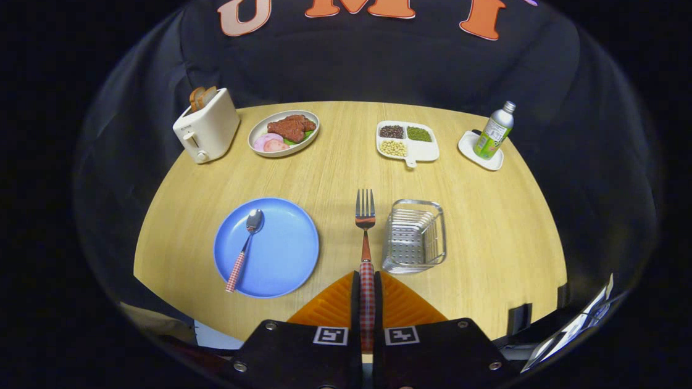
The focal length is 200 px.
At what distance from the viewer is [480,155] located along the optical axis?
16.52 inches

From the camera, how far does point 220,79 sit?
0.641 meters

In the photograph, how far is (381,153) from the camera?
437 mm

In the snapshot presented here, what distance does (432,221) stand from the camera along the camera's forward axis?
278 mm

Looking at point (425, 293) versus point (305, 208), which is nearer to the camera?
point (425, 293)

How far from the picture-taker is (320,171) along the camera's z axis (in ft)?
1.421

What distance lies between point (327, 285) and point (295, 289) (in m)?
0.053

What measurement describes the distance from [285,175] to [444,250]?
1.162ft

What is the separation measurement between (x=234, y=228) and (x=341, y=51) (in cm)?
67.3

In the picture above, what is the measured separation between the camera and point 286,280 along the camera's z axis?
0.936ft

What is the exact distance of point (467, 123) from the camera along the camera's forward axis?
1.733 ft

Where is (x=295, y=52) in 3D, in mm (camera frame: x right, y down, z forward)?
(-198, -576, 529)

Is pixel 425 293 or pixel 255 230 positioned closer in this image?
pixel 425 293

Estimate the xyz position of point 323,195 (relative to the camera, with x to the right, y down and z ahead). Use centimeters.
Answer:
(-4.4, 0.1, 39.3)

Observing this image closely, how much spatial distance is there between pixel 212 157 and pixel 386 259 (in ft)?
1.695

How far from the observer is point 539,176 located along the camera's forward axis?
2.143ft

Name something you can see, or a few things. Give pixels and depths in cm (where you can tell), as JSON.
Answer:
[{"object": "toaster", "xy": [207, 127], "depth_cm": 38.7}, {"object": "wooden table", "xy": [491, 240], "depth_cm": 30.4}, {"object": "small white tray", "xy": [492, 163], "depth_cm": 40.9}, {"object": "bottle", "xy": [497, 131], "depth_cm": 33.8}, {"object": "blue plate", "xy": [266, 247], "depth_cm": 32.4}, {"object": "wire cutlery holder", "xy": [415, 234]}]

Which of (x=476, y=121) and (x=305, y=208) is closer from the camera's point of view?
(x=305, y=208)
